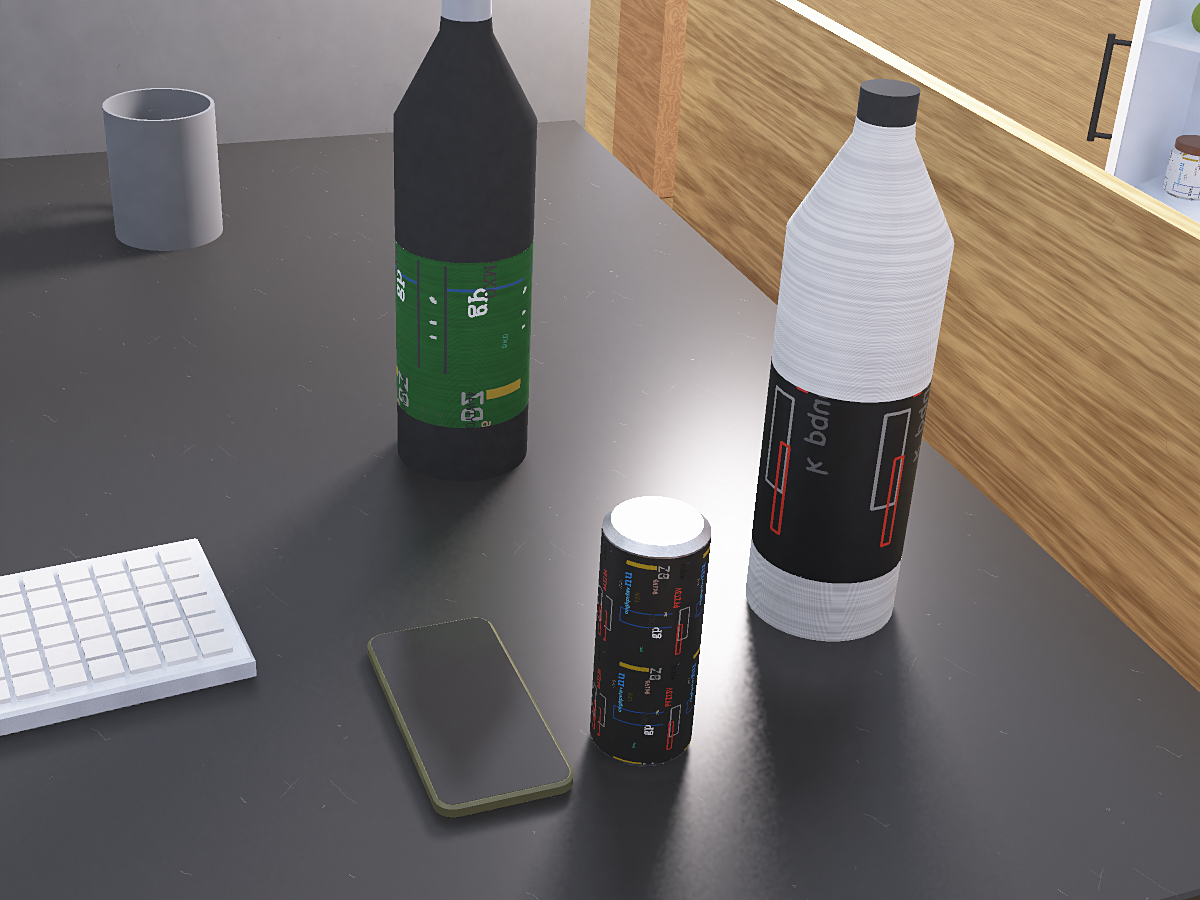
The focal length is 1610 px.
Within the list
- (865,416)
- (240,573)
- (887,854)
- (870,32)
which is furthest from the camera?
(870,32)

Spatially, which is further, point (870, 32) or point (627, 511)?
point (870, 32)

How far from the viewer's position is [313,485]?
104.7 centimetres

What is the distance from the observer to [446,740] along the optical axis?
2.688 feet

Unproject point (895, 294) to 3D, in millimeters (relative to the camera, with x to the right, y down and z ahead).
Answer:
(150, -79, 820)

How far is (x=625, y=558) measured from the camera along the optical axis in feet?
2.496

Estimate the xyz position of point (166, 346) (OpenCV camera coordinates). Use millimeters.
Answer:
(-327, -78, 1213)

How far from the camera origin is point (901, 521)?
906mm

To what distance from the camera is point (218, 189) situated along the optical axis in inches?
54.80

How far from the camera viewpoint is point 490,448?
3.462ft

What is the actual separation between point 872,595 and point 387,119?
939 mm

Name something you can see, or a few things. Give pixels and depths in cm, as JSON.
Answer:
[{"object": "bottle", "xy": [850, 379], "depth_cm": 84.3}]

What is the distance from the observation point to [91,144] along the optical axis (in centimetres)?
157.2

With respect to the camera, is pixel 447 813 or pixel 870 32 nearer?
pixel 447 813

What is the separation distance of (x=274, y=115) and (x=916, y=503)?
85.8 centimetres

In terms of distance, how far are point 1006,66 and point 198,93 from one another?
3.650 meters

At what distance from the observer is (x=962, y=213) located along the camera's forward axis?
129.8cm

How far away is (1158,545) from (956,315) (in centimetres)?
28.6
